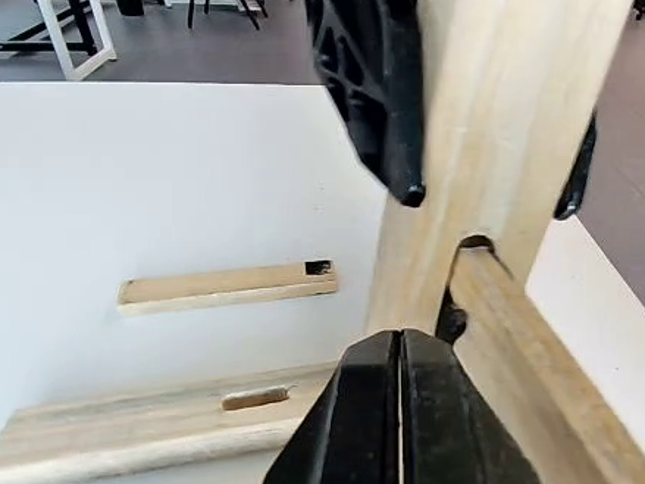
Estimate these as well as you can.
(1) depth of the spot at [632, 325]
A rough figure will do. Reply in plain English.
Solution: Its depth is about 27cm.
(2) The spot at [268, 434] further away than the spot at [356, 352]? True or false?
Solution: true
(3) The spot at [229, 402] is how far from the camera? A rough figure will do. Reply in plain English.
Solution: 20cm or so.
